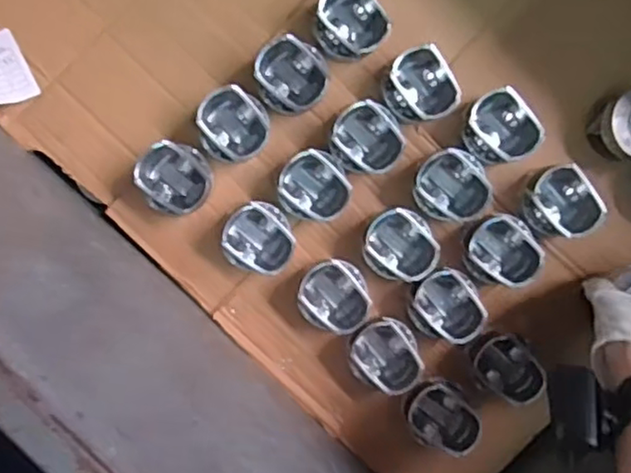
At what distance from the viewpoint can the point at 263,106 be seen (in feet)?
2.172

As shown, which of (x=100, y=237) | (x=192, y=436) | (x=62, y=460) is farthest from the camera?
(x=100, y=237)

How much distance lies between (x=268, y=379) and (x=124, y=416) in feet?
1.189

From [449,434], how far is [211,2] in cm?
53.3

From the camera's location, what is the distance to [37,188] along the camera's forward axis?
577mm

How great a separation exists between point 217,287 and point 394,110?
268 millimetres

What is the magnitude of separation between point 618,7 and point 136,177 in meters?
0.535

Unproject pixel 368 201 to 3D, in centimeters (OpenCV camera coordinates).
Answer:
(5.5, -3.9, 69.9)

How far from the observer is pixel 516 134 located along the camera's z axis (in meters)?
0.690

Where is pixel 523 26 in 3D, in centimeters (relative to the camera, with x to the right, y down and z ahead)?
(21.4, -21.9, 68.1)

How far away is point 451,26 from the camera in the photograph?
0.690m

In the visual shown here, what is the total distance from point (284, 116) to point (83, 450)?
45.4 centimetres

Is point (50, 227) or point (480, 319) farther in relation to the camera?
point (480, 319)

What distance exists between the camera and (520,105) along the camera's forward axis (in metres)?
0.668

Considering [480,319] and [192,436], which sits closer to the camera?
[192,436]

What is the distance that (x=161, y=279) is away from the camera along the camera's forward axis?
65.8 cm

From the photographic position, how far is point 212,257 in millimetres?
690

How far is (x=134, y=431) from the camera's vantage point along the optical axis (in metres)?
0.332

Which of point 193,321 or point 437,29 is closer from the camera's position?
point 193,321

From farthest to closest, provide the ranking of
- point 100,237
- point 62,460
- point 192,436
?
point 100,237 > point 192,436 > point 62,460

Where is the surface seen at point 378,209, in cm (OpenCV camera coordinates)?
(6.6, -3.0, 70.0)

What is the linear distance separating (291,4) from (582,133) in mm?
349

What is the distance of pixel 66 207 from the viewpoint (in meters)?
0.600
